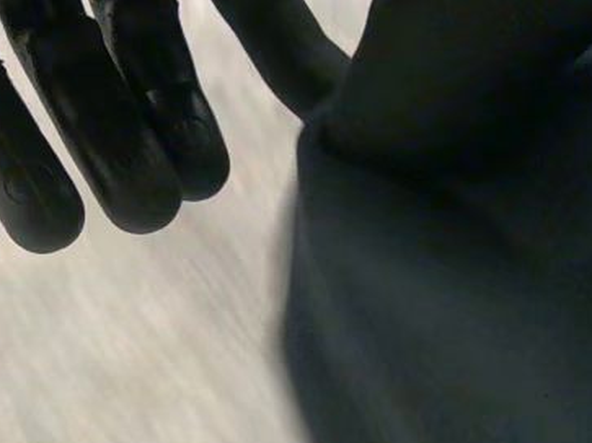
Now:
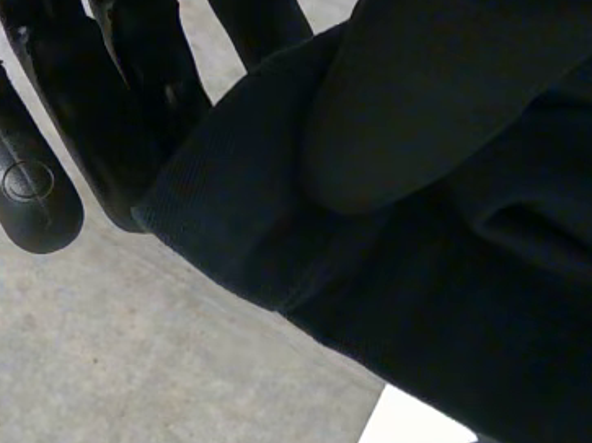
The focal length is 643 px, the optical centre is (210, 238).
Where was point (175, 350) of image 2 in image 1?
[180, 349]
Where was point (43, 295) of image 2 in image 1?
[84, 252]
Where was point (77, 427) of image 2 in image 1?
[67, 382]
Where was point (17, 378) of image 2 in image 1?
[31, 317]
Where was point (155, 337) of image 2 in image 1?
[167, 330]
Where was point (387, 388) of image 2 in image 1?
out of view
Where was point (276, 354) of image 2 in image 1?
[268, 388]
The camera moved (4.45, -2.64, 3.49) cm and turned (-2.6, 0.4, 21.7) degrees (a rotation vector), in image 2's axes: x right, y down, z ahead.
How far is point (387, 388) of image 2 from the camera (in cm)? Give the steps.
In image 1: out of view, so can't triangulate
Depth by eye ~ 76.3 cm
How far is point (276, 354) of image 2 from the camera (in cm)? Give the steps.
In image 1: (268, 388)
Lens distortion: small
With the camera's turn undone = (268, 388) rotated by (2.6, -0.4, -21.7) degrees = (309, 327)
Shift in x = 309 - 276 = 33 px
Pixels from centre = 309 - 210 = 99 px
Depth = (focal length * move right - pixels from centre * move ahead) / shift = (643 * 4.45 - 99 * 3.49) / 33 = (2861.35 - 345.51) / 33 = 2515.84 / 33 = 76.2 cm
